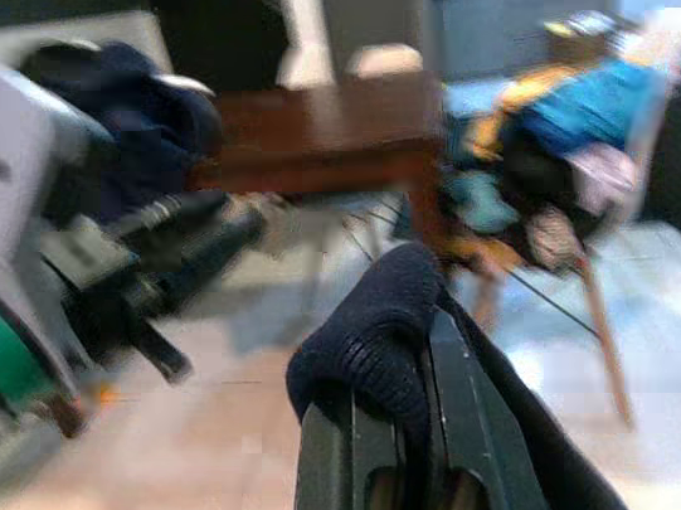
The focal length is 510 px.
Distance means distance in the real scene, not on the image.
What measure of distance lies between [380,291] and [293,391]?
0.077 ft

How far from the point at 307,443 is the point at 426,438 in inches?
0.62

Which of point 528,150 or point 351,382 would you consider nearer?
point 351,382

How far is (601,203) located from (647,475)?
1.533 ft

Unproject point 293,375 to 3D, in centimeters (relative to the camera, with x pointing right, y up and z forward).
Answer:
(-0.7, -1.8, 7.7)

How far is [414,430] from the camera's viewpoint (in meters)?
0.069

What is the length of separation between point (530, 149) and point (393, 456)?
892 millimetres

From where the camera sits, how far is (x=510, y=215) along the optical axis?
0.875 metres

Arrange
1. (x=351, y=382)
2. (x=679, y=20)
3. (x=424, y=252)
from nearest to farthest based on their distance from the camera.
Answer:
1. (x=351, y=382)
2. (x=424, y=252)
3. (x=679, y=20)

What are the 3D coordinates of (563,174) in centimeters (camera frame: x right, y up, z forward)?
(37.1, 13.5, 84.4)

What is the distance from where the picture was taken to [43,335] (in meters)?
0.171

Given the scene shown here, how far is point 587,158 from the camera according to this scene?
842 millimetres

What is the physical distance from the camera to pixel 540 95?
86.7 centimetres

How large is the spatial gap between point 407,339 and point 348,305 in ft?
0.042

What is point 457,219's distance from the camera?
0.904 metres

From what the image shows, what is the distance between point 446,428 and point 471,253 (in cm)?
85.2

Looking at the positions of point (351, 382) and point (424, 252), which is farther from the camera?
point (424, 252)

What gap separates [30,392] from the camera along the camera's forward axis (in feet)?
0.591

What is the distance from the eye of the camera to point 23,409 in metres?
0.182

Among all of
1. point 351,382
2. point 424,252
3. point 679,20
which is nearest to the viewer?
point 351,382

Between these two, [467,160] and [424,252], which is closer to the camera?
[424,252]

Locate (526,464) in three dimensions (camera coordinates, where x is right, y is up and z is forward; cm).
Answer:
(2.7, -3.0, 7.4)

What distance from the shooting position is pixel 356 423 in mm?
68
